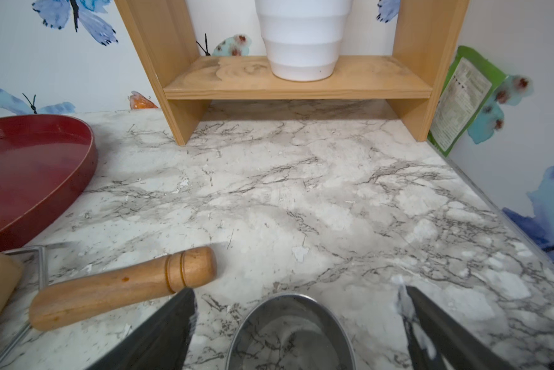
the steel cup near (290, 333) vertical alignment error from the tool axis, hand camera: 7 centimetres down
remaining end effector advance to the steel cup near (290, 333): 3 centimetres
